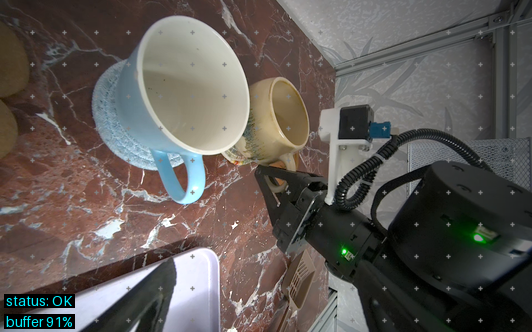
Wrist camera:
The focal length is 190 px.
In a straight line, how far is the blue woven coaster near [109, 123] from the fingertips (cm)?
Looks like 18.3 centimeters.
